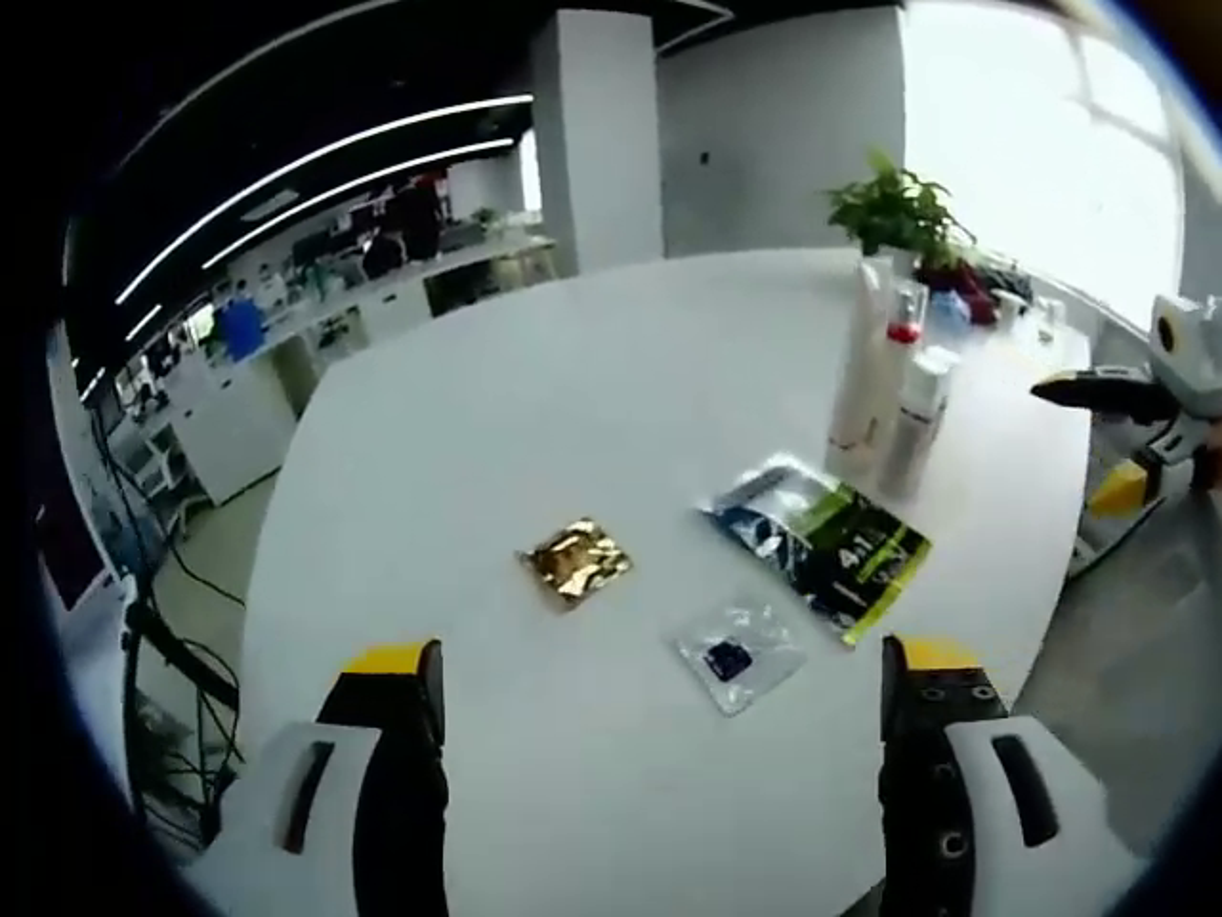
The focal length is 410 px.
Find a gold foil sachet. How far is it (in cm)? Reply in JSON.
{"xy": [579, 560], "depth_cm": 27.9}
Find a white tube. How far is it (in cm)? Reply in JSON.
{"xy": [860, 375], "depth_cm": 26.3}
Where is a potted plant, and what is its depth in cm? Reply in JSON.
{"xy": [892, 207], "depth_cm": 68.9}
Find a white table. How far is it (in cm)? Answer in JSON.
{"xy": [573, 440], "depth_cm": 39.3}
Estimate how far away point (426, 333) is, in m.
0.775
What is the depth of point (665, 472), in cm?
34.6
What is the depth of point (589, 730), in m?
0.186
